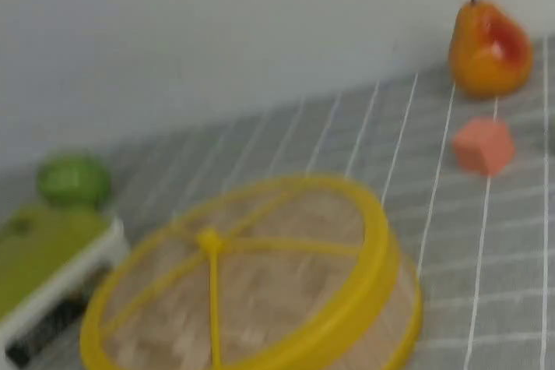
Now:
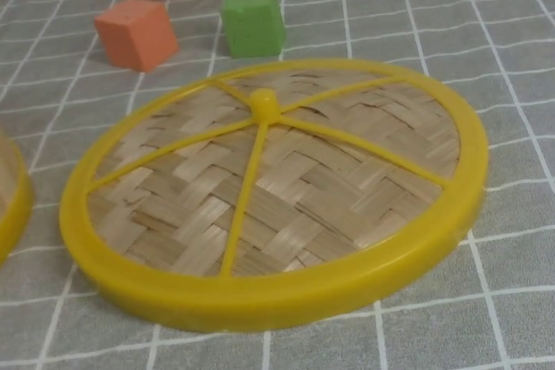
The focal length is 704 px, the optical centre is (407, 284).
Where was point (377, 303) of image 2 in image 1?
out of view
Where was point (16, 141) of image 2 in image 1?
[402, 243]
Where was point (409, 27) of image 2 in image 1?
out of view
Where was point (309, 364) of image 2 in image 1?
out of view
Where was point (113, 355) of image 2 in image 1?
out of view
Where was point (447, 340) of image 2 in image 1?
out of view
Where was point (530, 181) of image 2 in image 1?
out of view
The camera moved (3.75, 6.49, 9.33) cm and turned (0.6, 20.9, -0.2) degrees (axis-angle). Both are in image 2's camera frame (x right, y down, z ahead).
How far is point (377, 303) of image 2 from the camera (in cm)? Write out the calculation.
Match in image 1: out of view, so can't triangulate
Depth by eye ≈ 32.1 cm
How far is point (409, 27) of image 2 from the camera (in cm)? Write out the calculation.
Match in image 1: out of view, so can't triangulate
Depth by eye ≈ 53.3 cm
